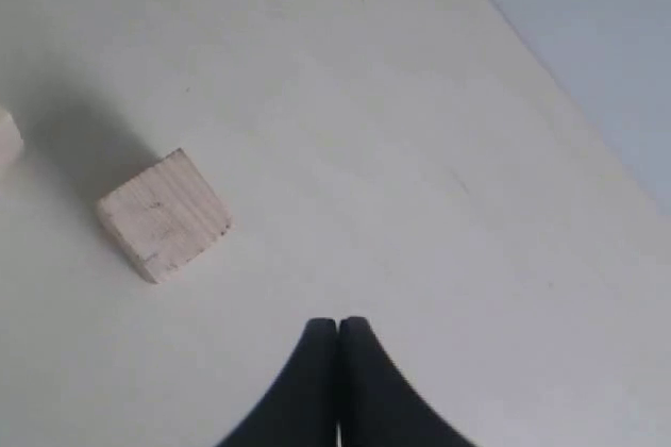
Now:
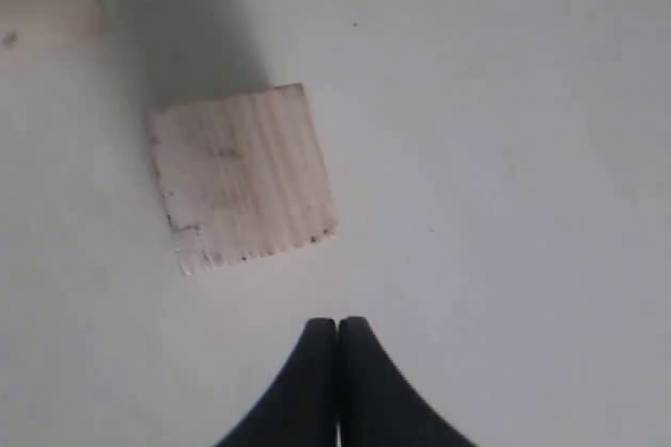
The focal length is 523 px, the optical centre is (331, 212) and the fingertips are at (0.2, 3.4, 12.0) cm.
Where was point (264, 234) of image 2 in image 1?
[195, 242]
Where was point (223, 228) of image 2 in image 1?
[171, 248]
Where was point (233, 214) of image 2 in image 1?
[173, 238]
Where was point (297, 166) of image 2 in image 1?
[196, 196]
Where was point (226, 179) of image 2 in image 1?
[160, 220]
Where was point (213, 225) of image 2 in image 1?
[164, 249]
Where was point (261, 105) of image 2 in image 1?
[162, 170]
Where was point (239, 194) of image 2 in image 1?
[172, 225]
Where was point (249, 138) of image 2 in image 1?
[164, 192]
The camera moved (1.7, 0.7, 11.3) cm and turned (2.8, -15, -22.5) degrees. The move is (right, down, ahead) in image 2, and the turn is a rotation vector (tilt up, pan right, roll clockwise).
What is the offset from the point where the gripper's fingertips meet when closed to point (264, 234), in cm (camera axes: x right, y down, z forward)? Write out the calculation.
Match in image 1: (195, 242)
Lens distortion: small
Corrected for the turn = (195, 242) rotated by (-2.8, 15, 22.5) degrees = (325, 239)
Parallax in x = 325 - 264 = 61 px
Pixels from centre = 325 - 331 = -6 px
Depth = (focal length · move right - pixels from centre · move ahead) / parallax = (523 · 1.7 - (-6) · 11.3) / 61 = (889.1 - (-67.8)) / 61 = 956.9 / 61 = 15.7 cm
Right of the camera = (x - centre x) · depth / focal length = (264 - 331) · 15.7 / 523 = -2.0 cm
Down from the camera = (y - centre y) · depth / focal length = (234 - 212) · 15.7 / 523 = 0.7 cm
From the fingertips = (right, down, depth) - fingertips = (-2.0, 0.7, 15.7) - (0.2, 3.4, 12.0) = (-2.2, -2.7, 3.7) cm
Between the fingers? no
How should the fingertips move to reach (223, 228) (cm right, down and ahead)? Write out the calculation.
Match in image 1: (171, 248)
Lens distortion: small
Corrected for the turn = (171, 248) rotated by (-2.8, 15, 22.5) degrees = (303, 236)
Parallax in x = 303 - 223 = 80 px
Pixels from centre = 303 - 331 = -28 px
Depth = (focal length · move right - pixels from centre · move ahead) / parallax = (523 · 1.7 - (-28) · 11.3) / 80 = (889.1 - (-316.4)) / 80 = 1205.5 / 80 = 15.1 cm
Right of the camera = (x - centre x) · depth / focal length = (223 - 331) · 15.1 / 523 = -3.1 cm
Down from the camera = (y - centre y) · depth / focal length = (228 - 212) · 15.1 / 523 = 0.5 cm
From the fingertips = (right, down, depth) - fingertips = (-3.1, 0.5, 15.1) - (0.2, 3.4, 12.0) = (-3.3, -2.9, 3.1) cm
Between the fingers? no
